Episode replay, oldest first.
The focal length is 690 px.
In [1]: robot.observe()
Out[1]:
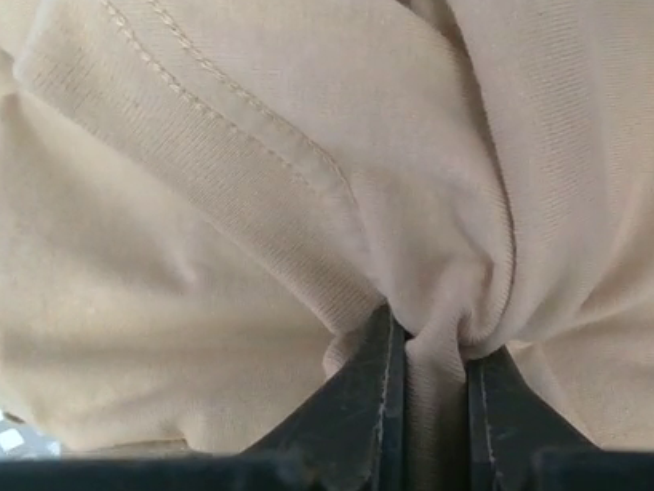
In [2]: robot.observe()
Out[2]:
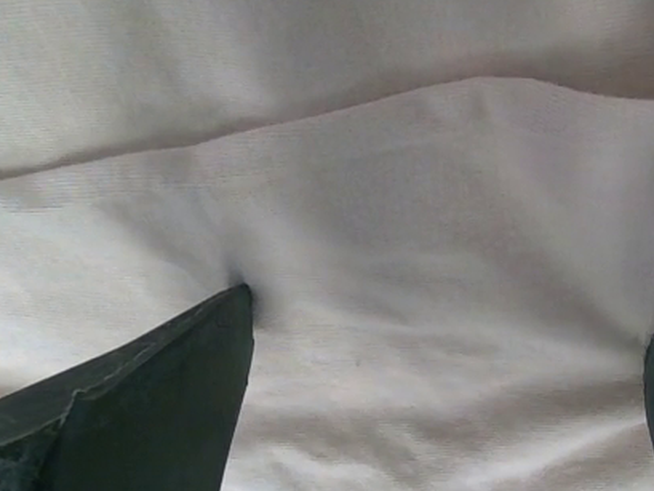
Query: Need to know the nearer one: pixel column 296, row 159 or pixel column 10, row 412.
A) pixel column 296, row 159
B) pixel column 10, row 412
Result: B)
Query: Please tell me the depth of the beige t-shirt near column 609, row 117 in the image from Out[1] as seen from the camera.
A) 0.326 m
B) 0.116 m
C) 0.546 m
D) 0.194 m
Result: B)
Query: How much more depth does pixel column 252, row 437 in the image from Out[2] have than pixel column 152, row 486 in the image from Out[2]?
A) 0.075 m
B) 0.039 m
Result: A)
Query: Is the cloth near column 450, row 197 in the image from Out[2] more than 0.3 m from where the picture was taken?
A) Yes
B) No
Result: B)
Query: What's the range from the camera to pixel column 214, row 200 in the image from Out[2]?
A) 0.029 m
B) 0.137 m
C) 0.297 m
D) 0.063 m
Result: B)
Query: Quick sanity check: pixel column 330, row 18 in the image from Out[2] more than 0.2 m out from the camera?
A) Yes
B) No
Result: B)
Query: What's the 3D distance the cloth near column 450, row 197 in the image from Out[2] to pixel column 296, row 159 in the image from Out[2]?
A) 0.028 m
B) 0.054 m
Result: A)
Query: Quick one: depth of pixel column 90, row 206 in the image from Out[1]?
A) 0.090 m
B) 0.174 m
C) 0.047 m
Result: B)
